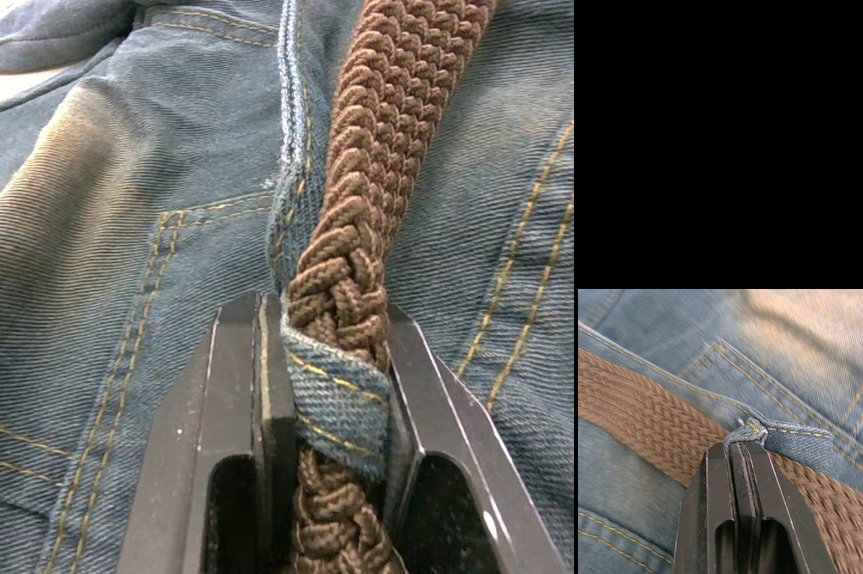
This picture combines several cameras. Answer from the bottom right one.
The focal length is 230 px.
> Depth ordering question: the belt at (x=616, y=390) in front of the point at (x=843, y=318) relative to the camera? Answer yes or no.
Yes
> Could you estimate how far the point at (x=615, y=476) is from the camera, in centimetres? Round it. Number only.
10
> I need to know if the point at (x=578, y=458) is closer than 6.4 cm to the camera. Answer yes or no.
No
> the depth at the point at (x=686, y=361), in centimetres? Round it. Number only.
13
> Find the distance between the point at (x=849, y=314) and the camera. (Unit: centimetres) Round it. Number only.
14
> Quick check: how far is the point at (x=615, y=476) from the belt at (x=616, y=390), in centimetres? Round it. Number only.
4
